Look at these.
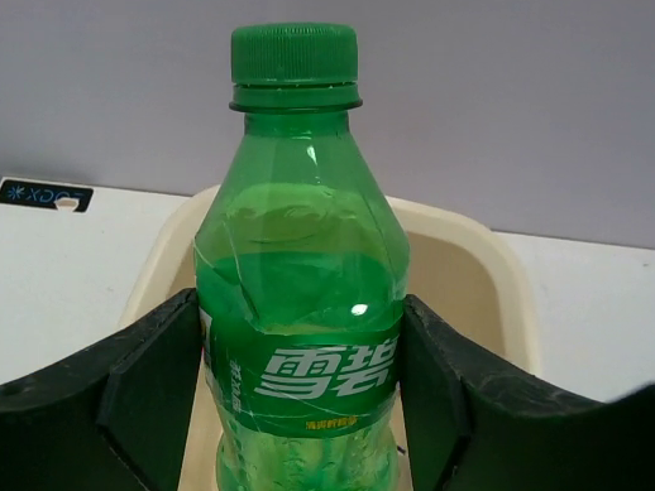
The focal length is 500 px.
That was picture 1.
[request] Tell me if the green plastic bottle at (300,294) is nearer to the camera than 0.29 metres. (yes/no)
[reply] Yes
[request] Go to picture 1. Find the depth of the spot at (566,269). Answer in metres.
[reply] About 0.574 metres
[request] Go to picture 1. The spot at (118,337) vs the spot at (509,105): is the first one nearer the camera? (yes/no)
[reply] Yes
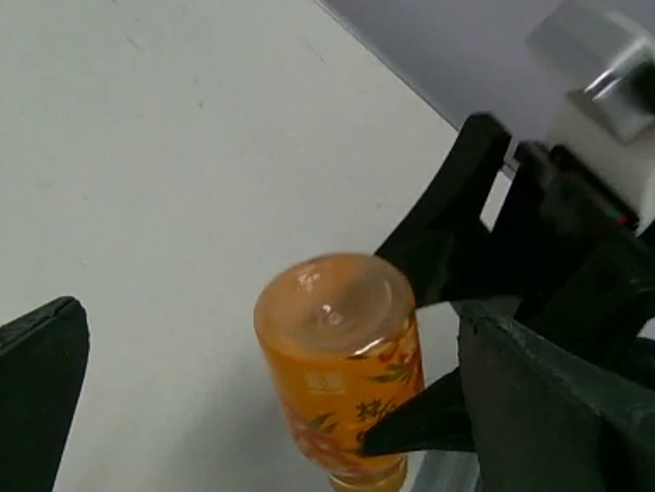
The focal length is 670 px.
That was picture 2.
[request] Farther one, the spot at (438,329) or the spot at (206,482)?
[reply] The spot at (438,329)
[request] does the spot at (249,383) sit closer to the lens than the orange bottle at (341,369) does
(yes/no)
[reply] No
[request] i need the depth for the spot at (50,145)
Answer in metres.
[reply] About 0.441 metres
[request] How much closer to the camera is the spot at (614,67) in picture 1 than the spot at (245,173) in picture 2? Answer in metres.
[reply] 0.137 metres
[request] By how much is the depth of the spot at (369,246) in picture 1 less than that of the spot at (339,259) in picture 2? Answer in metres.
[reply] 0.164 metres
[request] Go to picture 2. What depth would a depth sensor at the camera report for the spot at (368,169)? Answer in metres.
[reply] About 0.592 metres
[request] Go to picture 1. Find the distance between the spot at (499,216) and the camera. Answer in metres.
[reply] About 0.568 metres
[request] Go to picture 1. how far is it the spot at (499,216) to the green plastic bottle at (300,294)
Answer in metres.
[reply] About 0.495 metres
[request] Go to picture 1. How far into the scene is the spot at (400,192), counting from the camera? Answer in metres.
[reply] About 0.546 metres
